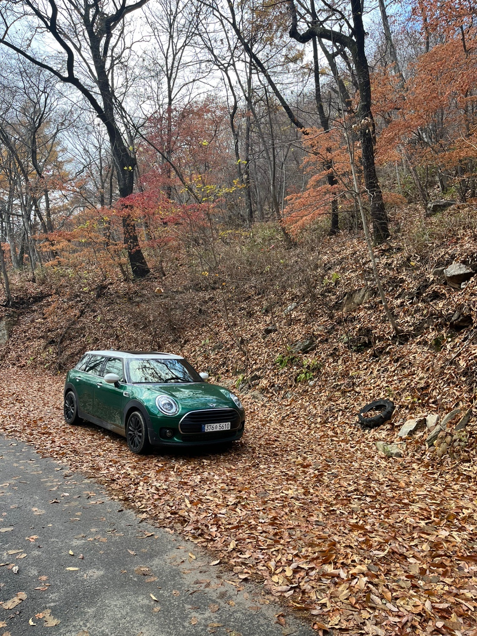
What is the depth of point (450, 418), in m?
6.285
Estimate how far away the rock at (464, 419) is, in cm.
609.8
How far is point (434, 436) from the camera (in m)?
6.270
